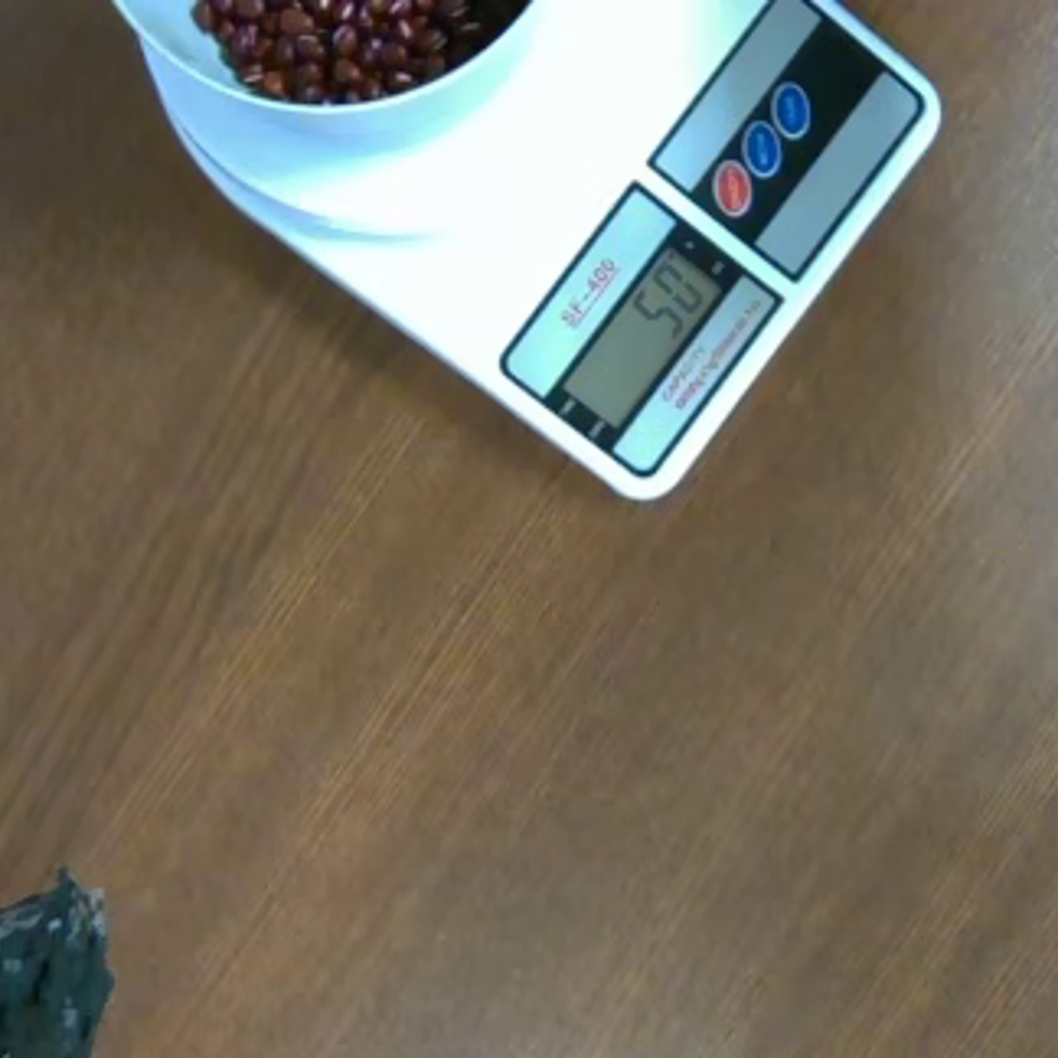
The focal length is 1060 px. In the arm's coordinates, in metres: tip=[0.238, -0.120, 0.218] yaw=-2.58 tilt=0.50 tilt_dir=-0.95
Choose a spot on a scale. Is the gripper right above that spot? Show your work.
Scale: pixel (595, 240)
Spot straight below the gripper: (637, 735)
Error right in the image ≈ -0.014 m
Error up in the image ≈ 0.145 m
Image right, in the arm's axes = (cos(yaw), sin(yaw)) = (cos(-2.58), sin(-2.58)) = (-0.846, -0.533)
Image up, in the arm's axes = (-sin(yaw), cos(yaw)) = (0.533, -0.846)
Move = error right × image right + error up × image up = -0.014 × (-0.846, -0.533) + 0.145 × (0.533, -0.846) = (0.089, -0.115) m
New position = tip + move = (0.238, -0.120) + (0.089, -0.115) = (0.327, -0.235) m
Distance to move = √(0.089² + (-0.115)²) = 0.145 m
Lined up (within 0.02 m)? 0.145 ≥ 0.02, so no
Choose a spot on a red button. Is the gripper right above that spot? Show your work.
Red button: pixel (733, 181)
Spot straight below the gripper: (637, 735)
Error right in the image ≈ 0.026 m
Error up in the image ≈ 0.164 m
Image right, in the arm's axes = (cos(yaw), sin(yaw)) = (cos(-2.58), sin(-2.58)) = (-0.846, -0.533)
Image up, in the arm's axes = (-sin(yaw), cos(yaw)) = (0.533, -0.846)
Move = error right × image right + error up × image up = 0.026 × (-0.846, -0.533) + 0.164 × (0.533, -0.846) = (0.065, -0.153) m
New position = tip + move = (0.238, -0.120) + (0.065, -0.153) = (0.303, -0.273) m
Distance to move = √(0.065² + (-0.153)²) = 0.166 m
Lined up (within 0.02 m)? 0.166 ≥ 0.02, so no
